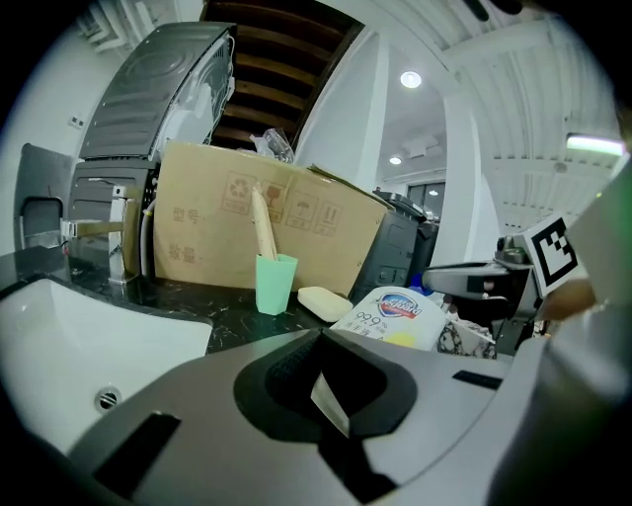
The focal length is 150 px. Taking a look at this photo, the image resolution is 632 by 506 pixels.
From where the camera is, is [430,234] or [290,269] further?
[430,234]

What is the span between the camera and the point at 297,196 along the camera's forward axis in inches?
10.69

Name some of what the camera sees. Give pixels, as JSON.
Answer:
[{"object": "bottle", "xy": [401, 314]}]

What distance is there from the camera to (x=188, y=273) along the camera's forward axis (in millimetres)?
246

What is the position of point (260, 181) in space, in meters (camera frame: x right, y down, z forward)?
(-0.104, -0.130, 0.239)

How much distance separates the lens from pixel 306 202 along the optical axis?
11.06 inches

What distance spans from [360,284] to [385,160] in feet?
17.114

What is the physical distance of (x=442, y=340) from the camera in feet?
1.454

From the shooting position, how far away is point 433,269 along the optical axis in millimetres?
161

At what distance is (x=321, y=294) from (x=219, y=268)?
8.42 inches

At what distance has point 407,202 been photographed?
786 mm

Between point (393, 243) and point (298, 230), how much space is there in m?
0.765

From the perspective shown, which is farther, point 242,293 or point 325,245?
point 325,245

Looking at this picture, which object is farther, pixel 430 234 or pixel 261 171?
pixel 430 234

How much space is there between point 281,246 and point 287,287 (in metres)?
0.094

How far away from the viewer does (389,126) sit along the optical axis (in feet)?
10.119

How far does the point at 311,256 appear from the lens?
33.2cm

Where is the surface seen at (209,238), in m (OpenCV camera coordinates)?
(-0.203, -0.030, 0.242)
